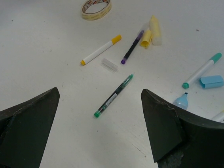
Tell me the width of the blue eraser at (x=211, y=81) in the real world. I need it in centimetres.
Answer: Edge to edge, the blue eraser at (x=211, y=81) spans 2.5 cm.
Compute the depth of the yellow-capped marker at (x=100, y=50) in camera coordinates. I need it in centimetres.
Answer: From the viewpoint of this photo, the yellow-capped marker at (x=100, y=50) is 37.0 cm away.
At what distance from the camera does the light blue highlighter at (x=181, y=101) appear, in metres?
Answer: Seen from the camera, the light blue highlighter at (x=181, y=101) lies at a depth of 0.283 m.
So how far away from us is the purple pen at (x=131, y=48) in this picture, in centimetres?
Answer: The purple pen at (x=131, y=48) sits 36.5 cm from the camera.
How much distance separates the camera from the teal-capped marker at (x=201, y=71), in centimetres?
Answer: The distance from the camera to the teal-capped marker at (x=201, y=71) is 32.4 cm.
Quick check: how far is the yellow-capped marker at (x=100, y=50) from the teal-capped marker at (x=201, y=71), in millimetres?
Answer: Straight-line distance, the yellow-capped marker at (x=100, y=50) to the teal-capped marker at (x=201, y=71): 225 mm.
